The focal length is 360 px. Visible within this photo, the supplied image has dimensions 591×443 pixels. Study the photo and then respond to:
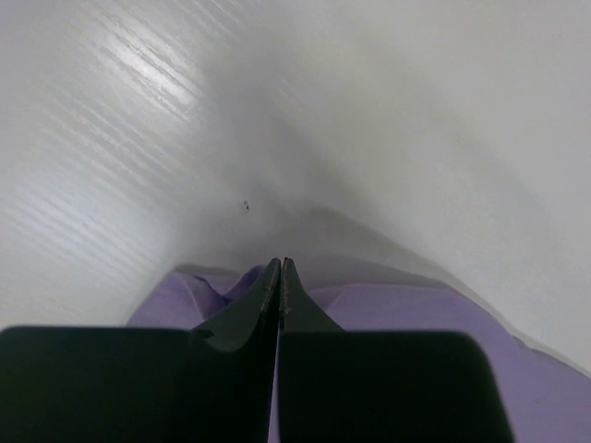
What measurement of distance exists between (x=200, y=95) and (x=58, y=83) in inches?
2.20

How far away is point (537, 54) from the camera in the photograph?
17.4cm

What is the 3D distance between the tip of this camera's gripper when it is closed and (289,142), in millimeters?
58

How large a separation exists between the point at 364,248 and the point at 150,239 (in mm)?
108

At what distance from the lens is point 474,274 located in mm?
210

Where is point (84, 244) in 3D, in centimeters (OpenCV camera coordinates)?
(-9.8, 0.9, 16.7)

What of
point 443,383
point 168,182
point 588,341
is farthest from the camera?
point 588,341

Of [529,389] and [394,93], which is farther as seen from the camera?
[529,389]

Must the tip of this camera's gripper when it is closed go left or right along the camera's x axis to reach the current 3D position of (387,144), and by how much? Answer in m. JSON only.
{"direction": "right", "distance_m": 0.051}

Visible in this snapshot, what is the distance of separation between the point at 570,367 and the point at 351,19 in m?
0.268

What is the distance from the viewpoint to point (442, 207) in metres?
0.193

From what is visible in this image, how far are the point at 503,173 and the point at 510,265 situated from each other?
0.191 feet

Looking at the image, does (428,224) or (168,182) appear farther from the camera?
(428,224)

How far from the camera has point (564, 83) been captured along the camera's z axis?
7.14 inches

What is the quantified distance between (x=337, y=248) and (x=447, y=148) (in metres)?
0.075

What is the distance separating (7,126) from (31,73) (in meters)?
0.024

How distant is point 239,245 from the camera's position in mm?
180

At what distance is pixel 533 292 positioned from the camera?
22.3 cm

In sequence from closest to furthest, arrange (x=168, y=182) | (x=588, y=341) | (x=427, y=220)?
(x=168, y=182)
(x=427, y=220)
(x=588, y=341)

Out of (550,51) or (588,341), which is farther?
(588,341)

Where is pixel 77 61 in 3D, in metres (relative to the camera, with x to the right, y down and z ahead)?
(-0.087, -0.065, 0.143)

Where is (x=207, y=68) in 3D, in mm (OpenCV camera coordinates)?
(-37, -66, 152)

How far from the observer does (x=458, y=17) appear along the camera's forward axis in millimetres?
162

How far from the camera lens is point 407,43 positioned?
6.39 inches

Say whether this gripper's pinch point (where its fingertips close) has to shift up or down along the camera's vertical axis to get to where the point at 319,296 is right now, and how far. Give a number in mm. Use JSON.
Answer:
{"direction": "down", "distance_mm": 22}

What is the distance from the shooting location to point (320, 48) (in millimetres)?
157

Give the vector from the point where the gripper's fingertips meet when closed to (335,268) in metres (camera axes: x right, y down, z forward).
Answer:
(0.027, 0.006, 0.044)
